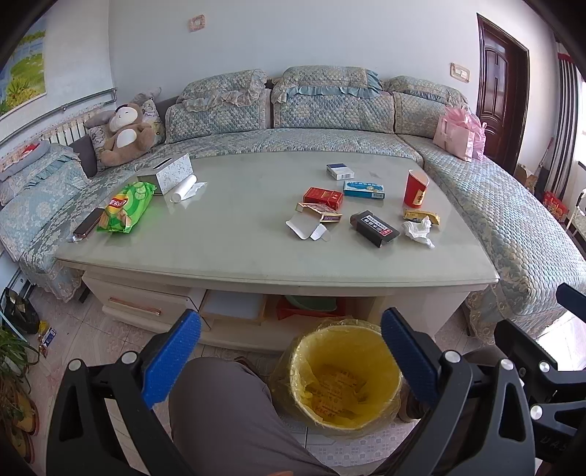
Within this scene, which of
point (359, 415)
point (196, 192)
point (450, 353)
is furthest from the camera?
point (196, 192)

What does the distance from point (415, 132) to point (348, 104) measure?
566mm

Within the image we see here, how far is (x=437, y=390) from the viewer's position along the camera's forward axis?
0.056m

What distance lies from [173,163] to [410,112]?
5.399 feet

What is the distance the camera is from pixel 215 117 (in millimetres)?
1480

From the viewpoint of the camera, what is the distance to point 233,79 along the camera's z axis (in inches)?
55.37

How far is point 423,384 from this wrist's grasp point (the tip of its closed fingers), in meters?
0.087

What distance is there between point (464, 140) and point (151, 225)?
1.679 meters

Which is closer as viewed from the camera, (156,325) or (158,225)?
(158,225)

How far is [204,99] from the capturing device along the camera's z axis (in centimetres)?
143.8

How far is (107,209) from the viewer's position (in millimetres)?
499

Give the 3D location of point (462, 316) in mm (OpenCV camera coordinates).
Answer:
(759, 308, 741)

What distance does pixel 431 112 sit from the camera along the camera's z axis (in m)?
1.279

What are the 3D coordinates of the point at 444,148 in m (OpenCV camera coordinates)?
(1.068, -0.676, 1.175)

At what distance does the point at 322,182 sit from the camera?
651 millimetres

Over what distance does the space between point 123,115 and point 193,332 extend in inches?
83.53

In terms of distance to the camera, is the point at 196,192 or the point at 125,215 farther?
the point at 196,192

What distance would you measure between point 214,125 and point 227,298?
1.455 meters

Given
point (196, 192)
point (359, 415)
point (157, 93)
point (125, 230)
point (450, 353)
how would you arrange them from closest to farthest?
point (450, 353)
point (359, 415)
point (125, 230)
point (196, 192)
point (157, 93)

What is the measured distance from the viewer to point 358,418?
357 mm

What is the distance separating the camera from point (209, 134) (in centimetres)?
154.3

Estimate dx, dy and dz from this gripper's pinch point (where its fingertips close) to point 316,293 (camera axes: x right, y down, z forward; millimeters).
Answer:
(48, 49, 265)

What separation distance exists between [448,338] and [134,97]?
2.903 m

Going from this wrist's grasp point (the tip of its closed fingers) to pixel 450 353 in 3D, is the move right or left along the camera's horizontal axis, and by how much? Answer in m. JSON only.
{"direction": "right", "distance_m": 0.064}

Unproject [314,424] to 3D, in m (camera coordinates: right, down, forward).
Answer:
(0.046, 0.339, 0.328)

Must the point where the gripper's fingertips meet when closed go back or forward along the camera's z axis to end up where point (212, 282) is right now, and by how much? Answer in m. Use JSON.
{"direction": "forward", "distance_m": 0.272}

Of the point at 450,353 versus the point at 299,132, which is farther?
the point at 299,132
